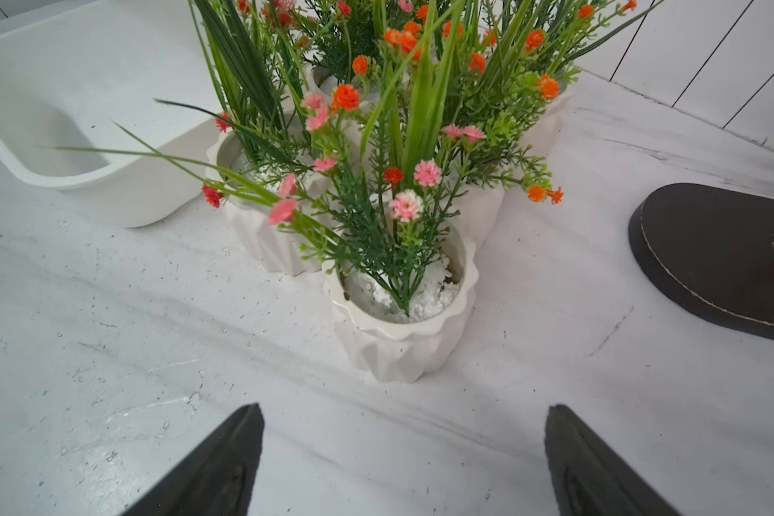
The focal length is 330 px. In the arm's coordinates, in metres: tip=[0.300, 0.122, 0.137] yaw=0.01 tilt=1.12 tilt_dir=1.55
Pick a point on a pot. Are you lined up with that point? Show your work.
Pot: pixel (397, 350)
Where the gripper would land if it went straight down: (389, 463)
Offset right in the picture ≈ 0.001 m
Offset up in the picture ≈ 0.041 m
Picture right, in the arm's axes = (cos(yaw), sin(yaw)) = (cos(0.01), sin(0.01)) = (1.000, 0.010)
Picture up, in the arm's axes = (-sin(yaw), cos(yaw)) = (-0.010, 1.000)
Move = offset right * picture right + offset up * picture up = 0.001 * (1.000, 0.010) + 0.041 * (-0.010, 1.000) = (0.001, 0.041) m
Goal = tip + move = (0.300, 0.122) + (0.001, 0.041) = (0.301, 0.163) m
Length of the move = sqrt(0.001^2 + 0.041^2) = 0.041 m
Lined up (within 0.02 m)? 0.041 >= 0.02, so no
